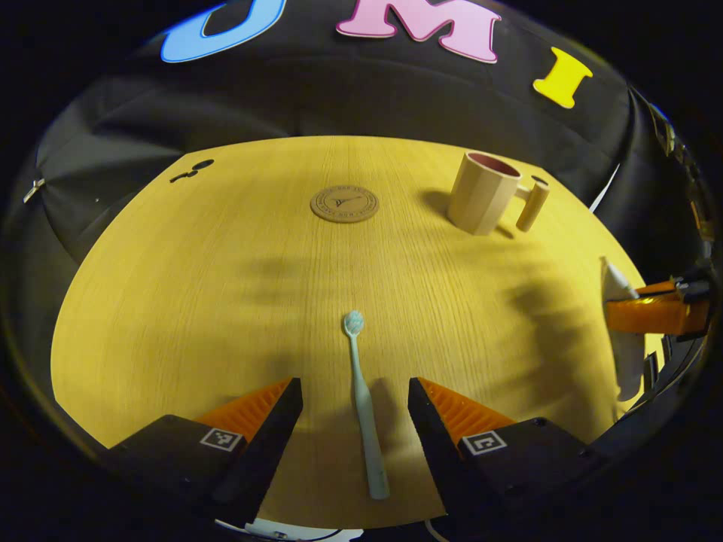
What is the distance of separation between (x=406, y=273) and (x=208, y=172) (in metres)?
0.447

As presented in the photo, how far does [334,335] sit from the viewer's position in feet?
0.614

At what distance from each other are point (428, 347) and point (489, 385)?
2.70 inches

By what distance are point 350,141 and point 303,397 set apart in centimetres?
58.3

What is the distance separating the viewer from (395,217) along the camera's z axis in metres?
0.301

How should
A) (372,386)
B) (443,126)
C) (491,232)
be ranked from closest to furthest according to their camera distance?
(372,386), (491,232), (443,126)

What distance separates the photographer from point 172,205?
0.298 meters

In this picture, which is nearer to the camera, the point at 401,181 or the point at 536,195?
the point at 536,195

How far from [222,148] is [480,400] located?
0.744 meters

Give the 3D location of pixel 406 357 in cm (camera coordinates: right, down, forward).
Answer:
(3.6, 7.7, 17.8)

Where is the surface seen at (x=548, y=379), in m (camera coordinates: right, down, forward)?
(0.184, 0.119, 0.159)

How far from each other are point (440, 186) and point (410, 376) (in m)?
0.347

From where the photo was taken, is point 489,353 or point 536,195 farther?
point 536,195

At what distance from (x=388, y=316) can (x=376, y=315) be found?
0.037ft

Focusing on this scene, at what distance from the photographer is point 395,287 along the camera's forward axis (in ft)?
0.738

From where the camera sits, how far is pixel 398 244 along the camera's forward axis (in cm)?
26.7

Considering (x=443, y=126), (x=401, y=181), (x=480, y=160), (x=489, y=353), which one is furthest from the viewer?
(x=443, y=126)

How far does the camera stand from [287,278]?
222mm

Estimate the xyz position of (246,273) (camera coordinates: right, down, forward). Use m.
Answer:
(-0.115, 0.002, 0.221)

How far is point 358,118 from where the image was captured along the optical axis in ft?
1.551

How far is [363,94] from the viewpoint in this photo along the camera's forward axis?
1.326ft

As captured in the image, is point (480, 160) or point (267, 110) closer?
point (480, 160)

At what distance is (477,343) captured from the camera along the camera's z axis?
7.40 inches
